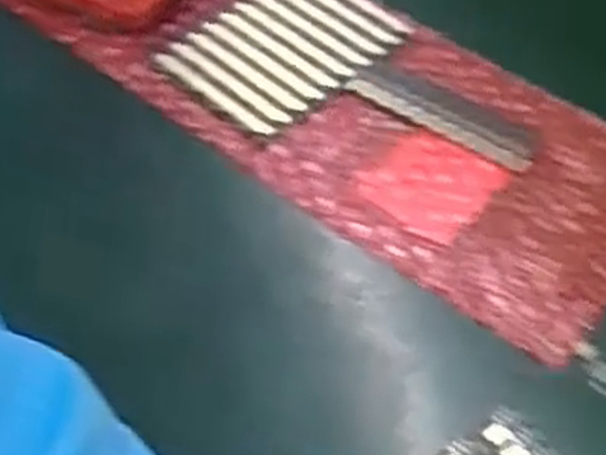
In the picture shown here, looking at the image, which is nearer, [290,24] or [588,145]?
[588,145]

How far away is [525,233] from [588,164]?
0.045 m

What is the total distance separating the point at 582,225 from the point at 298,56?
16.8cm

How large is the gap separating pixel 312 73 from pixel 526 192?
12.6cm

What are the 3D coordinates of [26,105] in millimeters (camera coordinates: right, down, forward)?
(-165, -75, 672)

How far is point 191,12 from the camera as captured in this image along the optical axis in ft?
1.703

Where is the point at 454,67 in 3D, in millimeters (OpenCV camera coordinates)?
(71, -74, 461)

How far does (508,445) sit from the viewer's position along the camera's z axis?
344 mm

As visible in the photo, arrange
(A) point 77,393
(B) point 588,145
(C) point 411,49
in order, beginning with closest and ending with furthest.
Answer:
(A) point 77,393 < (B) point 588,145 < (C) point 411,49

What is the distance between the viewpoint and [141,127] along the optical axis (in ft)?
2.058

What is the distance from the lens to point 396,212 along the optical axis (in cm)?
41.7

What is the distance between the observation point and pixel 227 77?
489 millimetres

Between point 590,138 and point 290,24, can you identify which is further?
point 290,24

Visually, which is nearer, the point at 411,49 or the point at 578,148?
the point at 578,148

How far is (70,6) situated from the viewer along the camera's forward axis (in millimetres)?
531

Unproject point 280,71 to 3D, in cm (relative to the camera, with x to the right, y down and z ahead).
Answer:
(-0.8, -7.3, 48.5)

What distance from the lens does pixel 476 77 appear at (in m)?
0.455

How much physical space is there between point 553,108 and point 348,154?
93mm

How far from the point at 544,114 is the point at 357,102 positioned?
0.086 meters

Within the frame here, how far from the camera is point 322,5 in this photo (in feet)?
1.638

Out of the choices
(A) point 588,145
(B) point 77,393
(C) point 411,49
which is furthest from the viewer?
(C) point 411,49

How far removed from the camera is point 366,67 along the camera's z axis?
0.473 m

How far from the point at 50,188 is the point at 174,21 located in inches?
8.09
